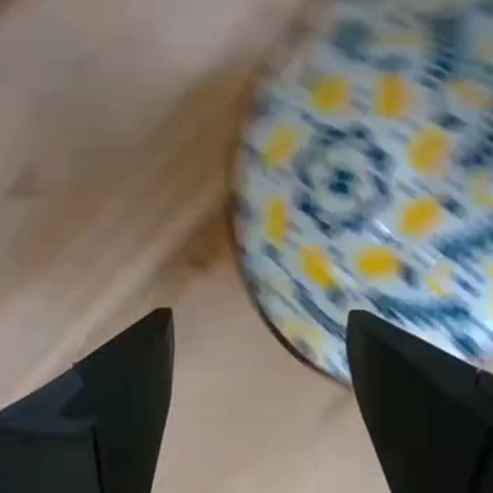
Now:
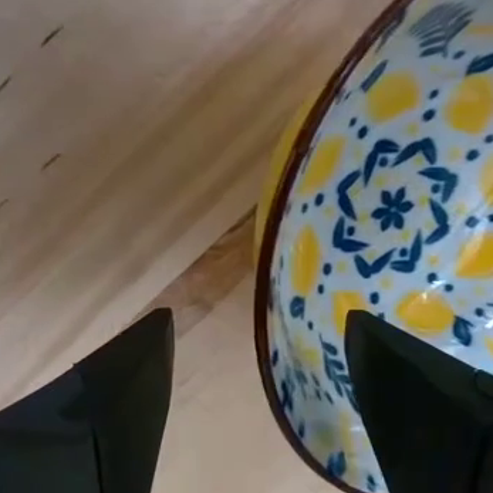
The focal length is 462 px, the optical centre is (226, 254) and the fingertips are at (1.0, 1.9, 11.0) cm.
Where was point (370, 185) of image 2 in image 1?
[321, 160]
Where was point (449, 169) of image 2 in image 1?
[383, 149]
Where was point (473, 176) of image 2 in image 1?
[403, 153]
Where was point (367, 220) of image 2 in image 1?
[322, 189]
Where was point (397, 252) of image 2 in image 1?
[350, 215]
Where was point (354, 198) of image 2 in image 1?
[309, 170]
